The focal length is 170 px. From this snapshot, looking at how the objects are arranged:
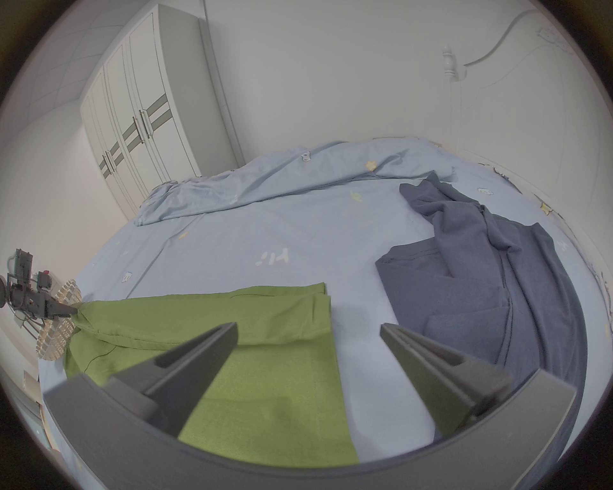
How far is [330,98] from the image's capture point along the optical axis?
96.9cm

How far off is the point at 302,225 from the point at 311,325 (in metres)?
0.187

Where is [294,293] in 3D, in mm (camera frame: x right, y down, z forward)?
(-13, 54, 182)

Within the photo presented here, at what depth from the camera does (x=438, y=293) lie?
138 mm

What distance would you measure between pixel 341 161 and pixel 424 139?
1.423 ft

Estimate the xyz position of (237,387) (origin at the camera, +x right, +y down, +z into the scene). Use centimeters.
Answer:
(-6.0, 12.5, 11.1)

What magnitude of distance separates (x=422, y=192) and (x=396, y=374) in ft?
1.033

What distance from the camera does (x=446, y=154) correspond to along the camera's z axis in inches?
20.83

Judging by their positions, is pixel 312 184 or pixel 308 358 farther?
pixel 312 184

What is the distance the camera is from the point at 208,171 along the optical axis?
1047 mm

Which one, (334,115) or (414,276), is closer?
(414,276)

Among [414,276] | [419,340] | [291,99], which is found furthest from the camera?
[291,99]

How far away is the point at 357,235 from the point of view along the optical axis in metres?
0.246

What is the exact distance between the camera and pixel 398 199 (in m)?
0.309

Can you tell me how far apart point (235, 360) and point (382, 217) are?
0.291 metres

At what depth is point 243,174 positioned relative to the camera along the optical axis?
0.508 meters

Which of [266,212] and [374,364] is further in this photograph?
[266,212]

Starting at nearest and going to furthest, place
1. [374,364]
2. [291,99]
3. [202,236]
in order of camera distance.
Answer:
[374,364]
[202,236]
[291,99]

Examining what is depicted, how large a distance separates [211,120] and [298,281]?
150.8 centimetres

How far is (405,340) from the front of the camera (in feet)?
0.229

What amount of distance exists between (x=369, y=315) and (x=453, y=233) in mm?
166

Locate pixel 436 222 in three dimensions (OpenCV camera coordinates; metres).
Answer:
(0.192, -0.034, 0.203)

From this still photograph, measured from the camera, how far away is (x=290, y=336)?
142 millimetres
